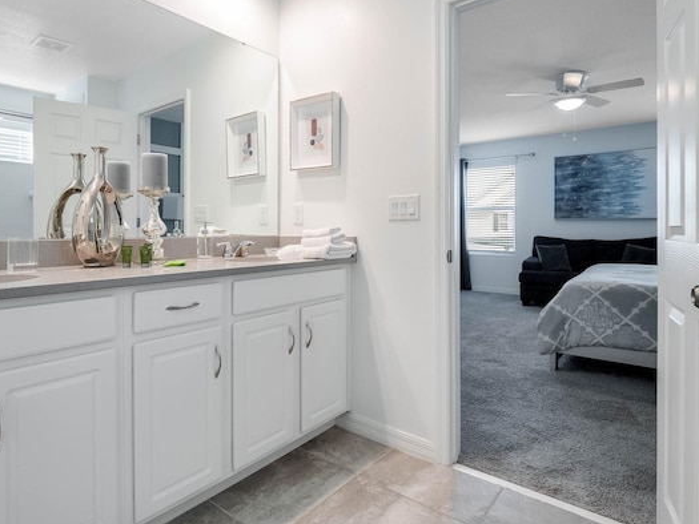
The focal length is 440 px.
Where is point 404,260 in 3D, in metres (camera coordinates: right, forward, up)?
(0.25, 2.07, 0.01)

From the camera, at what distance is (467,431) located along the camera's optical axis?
229cm

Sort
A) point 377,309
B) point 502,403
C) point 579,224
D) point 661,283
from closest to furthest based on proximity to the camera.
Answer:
1. point 661,283
2. point 377,309
3. point 502,403
4. point 579,224

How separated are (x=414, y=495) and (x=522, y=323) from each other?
3509 mm

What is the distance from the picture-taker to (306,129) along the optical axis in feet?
7.64

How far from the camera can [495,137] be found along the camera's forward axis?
655cm

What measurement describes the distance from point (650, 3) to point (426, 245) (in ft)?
7.23

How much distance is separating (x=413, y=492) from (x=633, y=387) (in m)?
1.94

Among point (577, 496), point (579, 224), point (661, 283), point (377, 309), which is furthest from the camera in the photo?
point (579, 224)

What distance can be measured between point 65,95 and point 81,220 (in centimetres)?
52

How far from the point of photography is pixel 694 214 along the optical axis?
1.11 metres

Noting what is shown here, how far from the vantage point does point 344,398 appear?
2224mm

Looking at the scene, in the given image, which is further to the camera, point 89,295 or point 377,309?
point 377,309

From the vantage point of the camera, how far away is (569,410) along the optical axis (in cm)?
257

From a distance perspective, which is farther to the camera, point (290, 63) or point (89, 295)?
point (290, 63)

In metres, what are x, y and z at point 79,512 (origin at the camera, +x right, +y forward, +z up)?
(-0.74, 1.20, -0.68)

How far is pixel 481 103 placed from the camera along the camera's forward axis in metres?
4.76

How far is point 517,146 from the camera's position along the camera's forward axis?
21.8ft

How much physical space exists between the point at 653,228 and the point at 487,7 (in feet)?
14.1

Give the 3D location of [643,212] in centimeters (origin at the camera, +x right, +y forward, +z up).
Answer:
(368, 573, 64)

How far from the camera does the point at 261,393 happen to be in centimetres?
175

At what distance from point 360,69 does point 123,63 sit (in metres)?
1.10
